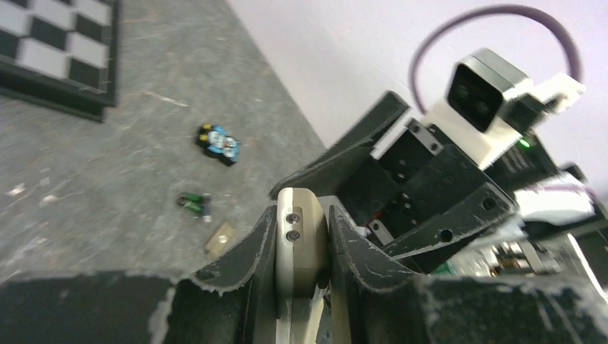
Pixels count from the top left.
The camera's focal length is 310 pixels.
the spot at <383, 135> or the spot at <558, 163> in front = The spot at <383, 135>
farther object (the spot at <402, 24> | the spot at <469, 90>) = The spot at <402, 24>
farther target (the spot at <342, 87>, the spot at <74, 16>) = The spot at <342, 87>
